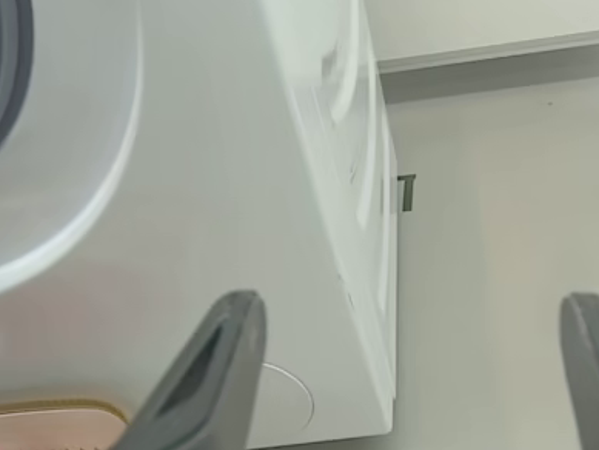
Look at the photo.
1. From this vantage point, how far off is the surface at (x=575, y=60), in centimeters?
The camera is 106 cm from the surface at (x=575, y=60).
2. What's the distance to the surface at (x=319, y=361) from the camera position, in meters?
Its depth is about 0.54 m.
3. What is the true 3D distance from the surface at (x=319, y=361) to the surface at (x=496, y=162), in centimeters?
46 cm
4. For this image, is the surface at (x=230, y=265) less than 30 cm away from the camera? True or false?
false
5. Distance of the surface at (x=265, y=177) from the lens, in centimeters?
The depth is 45 cm.
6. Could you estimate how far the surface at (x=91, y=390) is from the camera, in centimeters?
About 58 cm.
